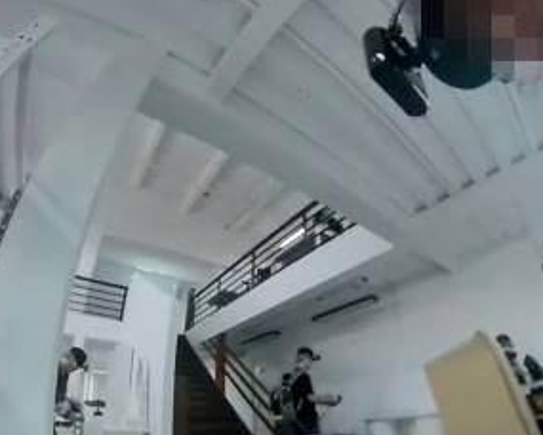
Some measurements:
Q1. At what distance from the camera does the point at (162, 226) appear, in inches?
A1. 281.7 in.

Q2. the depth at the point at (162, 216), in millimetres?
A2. 7248 mm.

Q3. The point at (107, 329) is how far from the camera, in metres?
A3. 5.256 m.

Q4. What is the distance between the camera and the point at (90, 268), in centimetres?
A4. 578.8 cm.

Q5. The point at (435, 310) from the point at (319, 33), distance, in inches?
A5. 126.0 in.

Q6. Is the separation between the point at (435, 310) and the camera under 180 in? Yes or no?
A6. Yes.

